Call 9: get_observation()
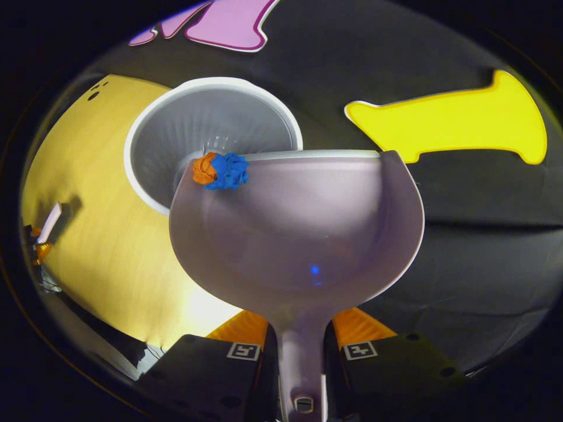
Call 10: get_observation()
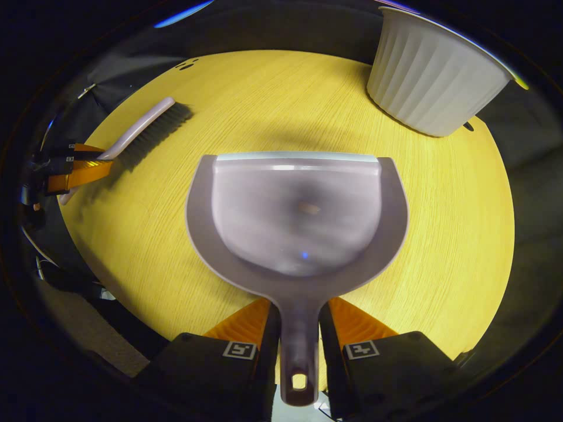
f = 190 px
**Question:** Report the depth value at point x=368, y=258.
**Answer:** 14.1 cm.

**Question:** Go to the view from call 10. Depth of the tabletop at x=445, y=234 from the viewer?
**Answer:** 16.6 cm.

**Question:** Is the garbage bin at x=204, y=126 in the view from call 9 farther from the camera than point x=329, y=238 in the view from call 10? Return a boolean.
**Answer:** True

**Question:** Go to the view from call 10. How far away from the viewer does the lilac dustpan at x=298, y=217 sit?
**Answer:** 16.9 cm.

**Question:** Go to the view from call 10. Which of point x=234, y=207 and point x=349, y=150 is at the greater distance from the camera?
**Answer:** Point x=349, y=150.

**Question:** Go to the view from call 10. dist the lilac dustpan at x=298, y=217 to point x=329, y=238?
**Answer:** 3.5 cm.

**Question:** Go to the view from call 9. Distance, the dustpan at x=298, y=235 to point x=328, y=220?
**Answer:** 3.1 cm.

